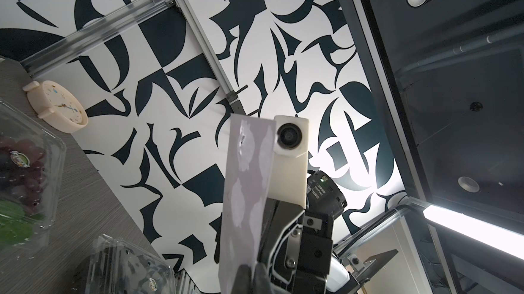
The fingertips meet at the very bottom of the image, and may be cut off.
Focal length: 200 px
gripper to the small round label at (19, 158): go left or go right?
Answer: left
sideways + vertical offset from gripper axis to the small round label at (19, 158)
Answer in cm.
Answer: left 32.2, down 3.3
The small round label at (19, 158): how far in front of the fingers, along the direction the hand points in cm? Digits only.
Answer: 19.2
